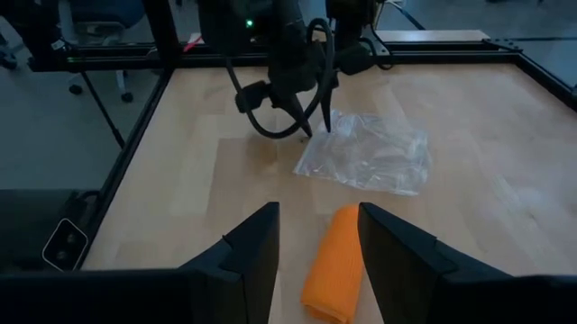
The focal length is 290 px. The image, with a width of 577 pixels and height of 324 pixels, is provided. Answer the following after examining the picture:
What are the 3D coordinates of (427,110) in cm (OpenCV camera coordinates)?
(23.4, -9.1, 49.9)

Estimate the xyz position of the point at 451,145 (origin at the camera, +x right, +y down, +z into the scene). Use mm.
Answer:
(239, -26, 434)

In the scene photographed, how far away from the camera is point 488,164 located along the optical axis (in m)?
0.40

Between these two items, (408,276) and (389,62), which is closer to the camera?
(408,276)

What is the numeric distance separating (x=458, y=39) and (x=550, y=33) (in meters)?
3.04

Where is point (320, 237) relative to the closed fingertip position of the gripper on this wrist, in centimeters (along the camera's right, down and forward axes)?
(2.2, 6.3, 21.3)

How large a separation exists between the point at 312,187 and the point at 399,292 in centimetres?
30.1

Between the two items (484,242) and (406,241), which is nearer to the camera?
(406,241)

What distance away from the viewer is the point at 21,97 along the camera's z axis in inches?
75.69

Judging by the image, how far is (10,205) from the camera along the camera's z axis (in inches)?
11.65

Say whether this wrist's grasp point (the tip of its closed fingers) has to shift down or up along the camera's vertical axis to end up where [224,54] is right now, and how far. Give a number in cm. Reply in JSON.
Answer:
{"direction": "up", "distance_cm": 13.6}

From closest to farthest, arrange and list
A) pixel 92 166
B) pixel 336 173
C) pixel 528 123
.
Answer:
pixel 336 173 < pixel 528 123 < pixel 92 166

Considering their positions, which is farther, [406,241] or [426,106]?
[426,106]

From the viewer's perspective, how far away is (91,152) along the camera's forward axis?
1552mm

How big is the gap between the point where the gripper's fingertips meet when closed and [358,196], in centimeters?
26.5

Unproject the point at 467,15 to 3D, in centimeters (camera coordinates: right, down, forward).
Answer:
(187.8, -157.2, 308.5)

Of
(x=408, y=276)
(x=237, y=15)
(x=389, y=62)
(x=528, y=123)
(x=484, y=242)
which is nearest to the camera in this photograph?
(x=408, y=276)

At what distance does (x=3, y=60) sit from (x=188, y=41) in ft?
8.36

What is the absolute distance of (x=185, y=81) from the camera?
56.5 centimetres

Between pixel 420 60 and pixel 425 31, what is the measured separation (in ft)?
0.55

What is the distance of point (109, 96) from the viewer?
6.318 feet

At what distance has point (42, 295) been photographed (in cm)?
3.6

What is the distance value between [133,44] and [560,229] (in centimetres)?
79.1

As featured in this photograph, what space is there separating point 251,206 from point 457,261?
0.30 meters

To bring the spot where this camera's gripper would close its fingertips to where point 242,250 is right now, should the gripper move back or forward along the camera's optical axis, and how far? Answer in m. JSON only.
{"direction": "back", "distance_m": 0.042}

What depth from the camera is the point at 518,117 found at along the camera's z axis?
1.593 feet

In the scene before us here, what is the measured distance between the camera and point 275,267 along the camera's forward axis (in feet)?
0.30
